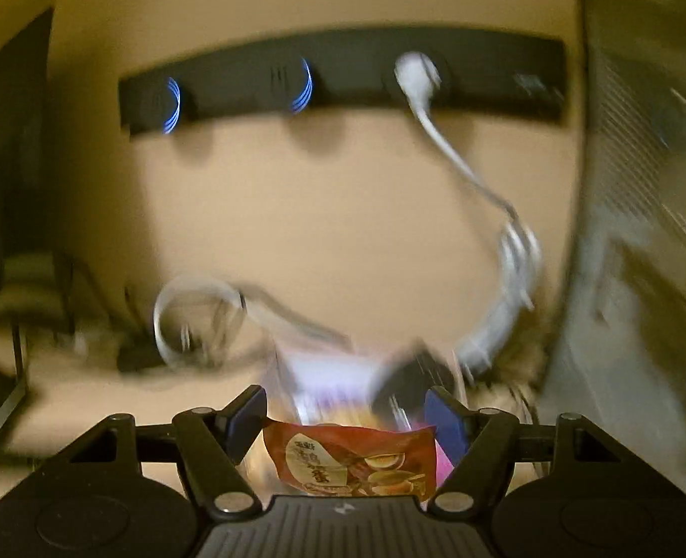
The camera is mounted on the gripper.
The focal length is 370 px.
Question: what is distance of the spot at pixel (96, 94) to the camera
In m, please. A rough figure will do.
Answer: 0.37 m from the camera.

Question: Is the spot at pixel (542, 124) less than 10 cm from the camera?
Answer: No.

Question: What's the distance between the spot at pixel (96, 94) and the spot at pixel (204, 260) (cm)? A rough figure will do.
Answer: I'd say 28 cm.

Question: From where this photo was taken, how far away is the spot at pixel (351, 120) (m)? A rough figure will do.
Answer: I'd say 0.34 m.

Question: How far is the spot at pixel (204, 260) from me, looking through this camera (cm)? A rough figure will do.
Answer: Depth: 44 cm.

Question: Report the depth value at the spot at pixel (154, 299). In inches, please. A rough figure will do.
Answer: 19 in or so.

